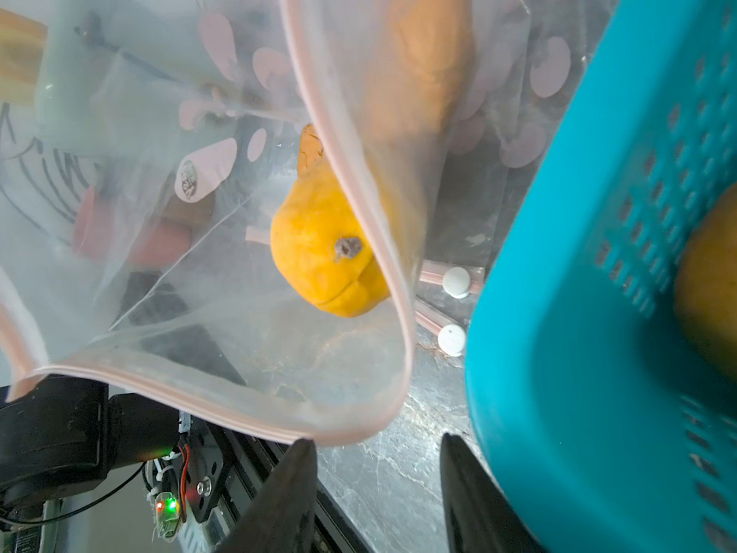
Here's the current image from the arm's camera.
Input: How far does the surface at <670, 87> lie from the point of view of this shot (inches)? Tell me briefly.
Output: The surface at <670, 87> sits about 2.4 inches away.
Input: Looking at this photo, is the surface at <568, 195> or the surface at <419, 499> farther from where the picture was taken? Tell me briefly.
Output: The surface at <419, 499> is deeper.
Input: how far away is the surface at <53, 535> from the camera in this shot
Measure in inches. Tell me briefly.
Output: I'd estimate 21.8 inches.
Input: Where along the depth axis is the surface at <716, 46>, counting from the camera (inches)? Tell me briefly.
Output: It's 2.6 inches away.
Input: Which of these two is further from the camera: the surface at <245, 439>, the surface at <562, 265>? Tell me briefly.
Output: The surface at <245, 439> is further.
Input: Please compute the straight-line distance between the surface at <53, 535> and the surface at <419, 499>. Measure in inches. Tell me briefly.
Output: Straight line: 29.4 inches.
